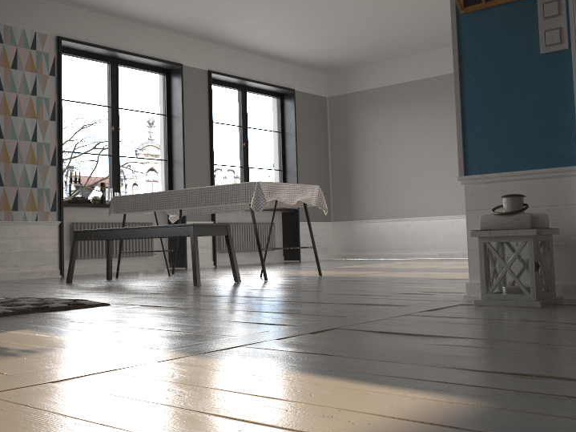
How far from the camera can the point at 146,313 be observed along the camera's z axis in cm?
315

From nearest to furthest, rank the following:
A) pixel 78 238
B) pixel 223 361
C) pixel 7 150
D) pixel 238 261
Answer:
pixel 223 361
pixel 78 238
pixel 7 150
pixel 238 261

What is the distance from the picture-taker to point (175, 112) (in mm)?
9053

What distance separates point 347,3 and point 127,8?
2.50 meters

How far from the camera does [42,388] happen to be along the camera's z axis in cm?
153

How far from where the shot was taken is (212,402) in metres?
1.36

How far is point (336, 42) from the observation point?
31.7 ft

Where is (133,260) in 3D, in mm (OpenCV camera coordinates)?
(-1900, 541, 8669)

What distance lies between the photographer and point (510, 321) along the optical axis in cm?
251

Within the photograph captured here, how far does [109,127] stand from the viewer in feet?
27.6

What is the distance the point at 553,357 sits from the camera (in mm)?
1769

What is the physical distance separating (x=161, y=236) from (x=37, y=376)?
3.77 metres

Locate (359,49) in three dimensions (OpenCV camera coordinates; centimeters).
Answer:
(101, -237, 1004)

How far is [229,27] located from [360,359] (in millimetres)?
7544

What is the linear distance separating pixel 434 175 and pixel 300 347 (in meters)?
8.57

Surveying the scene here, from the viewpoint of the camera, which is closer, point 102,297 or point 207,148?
point 102,297

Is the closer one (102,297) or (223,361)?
(223,361)

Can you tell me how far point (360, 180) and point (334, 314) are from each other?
8.29 m

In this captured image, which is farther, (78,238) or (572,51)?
(78,238)

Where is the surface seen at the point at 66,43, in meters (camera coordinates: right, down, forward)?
(-2.47, -1.92, 7.78)

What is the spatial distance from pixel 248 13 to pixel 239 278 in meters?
4.02

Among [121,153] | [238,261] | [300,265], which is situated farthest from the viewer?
[121,153]

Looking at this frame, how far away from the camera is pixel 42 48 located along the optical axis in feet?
24.6
